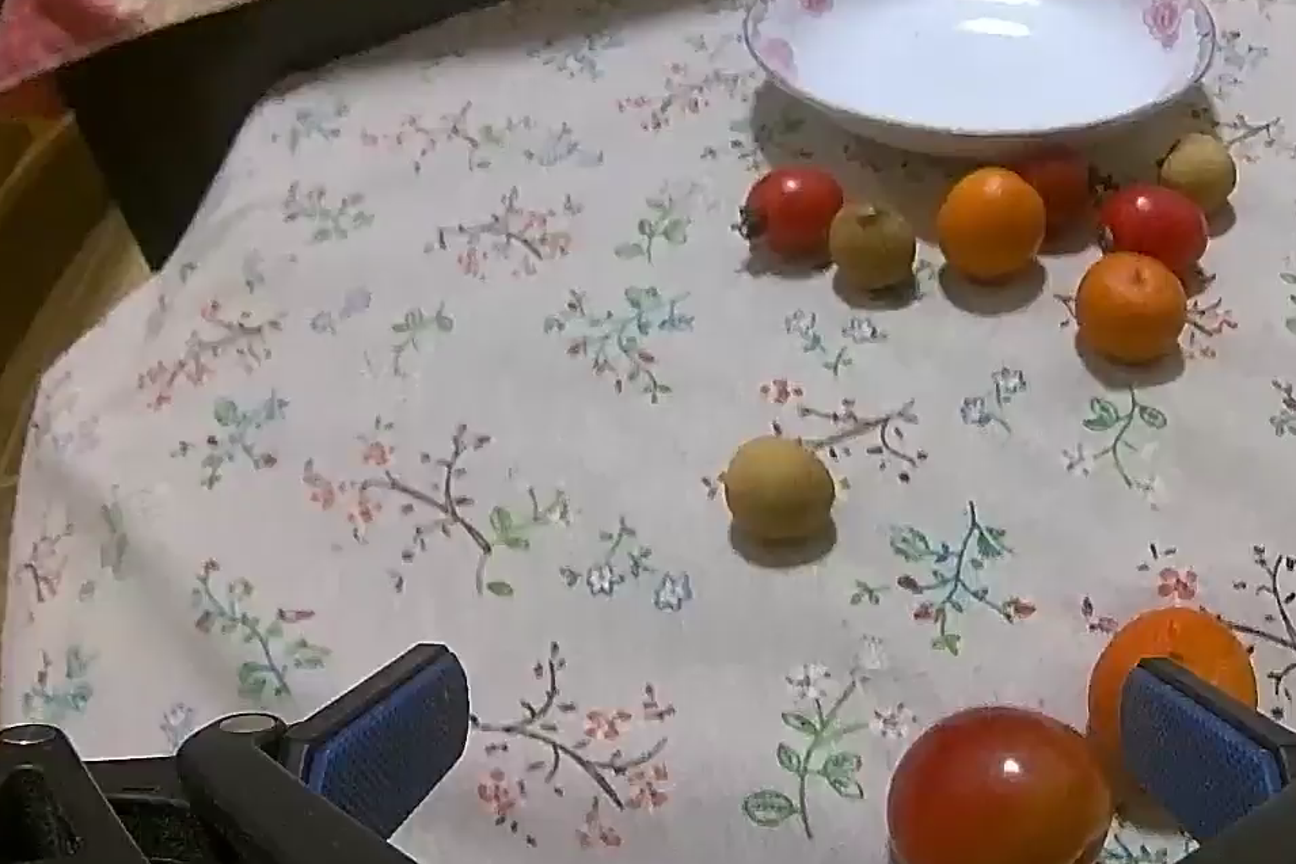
Real-world size check: the lone longan or the red tomato at (998, 810), which is smaller? Format: JSON Answer: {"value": "lone longan"}
Toward the plate at (981, 37): does the red tomato at (998, 810) go closer to the camera or farther from the camera? Format: JSON Answer: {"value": "farther"}
With respect to the picture, does the cloth at (534, 356) head down or up to reach the red tomato at (998, 810)? Format: JSON Answer: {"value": "down"}
Looking at the plate at (981, 37), would the lone longan have to come closer to the camera or go farther from it to end up there? Format: JSON Answer: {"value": "farther"}
Is the plate at (981, 37) down or up from the cloth at (534, 356), going by the image? Format: JSON Answer: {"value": "up"}
Along the horizontal axis of the image, is the red tomato at (998, 810) left or right of the cloth at (534, 356)? Format: JSON Answer: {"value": "right"}
From the camera's view, compared with the plate at (981, 37), is the cloth at (534, 356) right or left? Format: JSON Answer: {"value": "left"}
Going by the photo, to move the plate at (981, 37) to where the lone longan is, would you go right or left? Format: JSON Answer: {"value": "left"}
